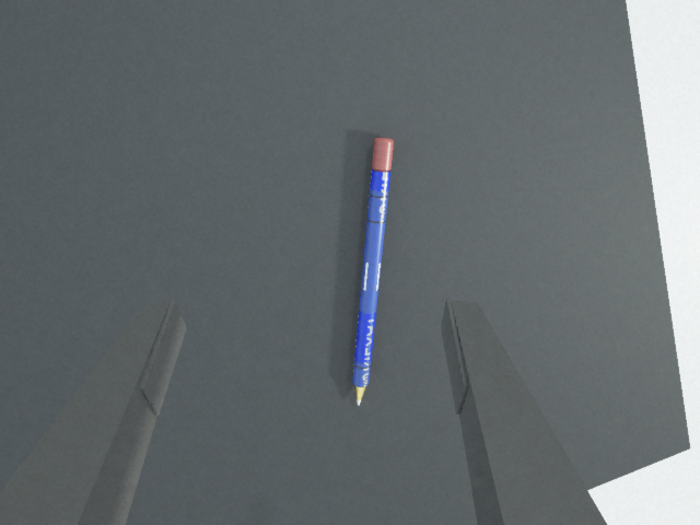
Tell me the distance between point (235, 170) and the pen near (372, 261). Measure in centimetres. No need to be exact. Answer in JSON. -> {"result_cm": 8}
Tell me the distance between point (566, 81) and point (144, 43). Measure in centimetres. No need to be exact. Answer in JSON. -> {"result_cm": 19}
Tell me the distance between point (373, 351) and point (37, 25). Measure in centimetres. No need to be exact. Answer in JSON. -> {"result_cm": 21}
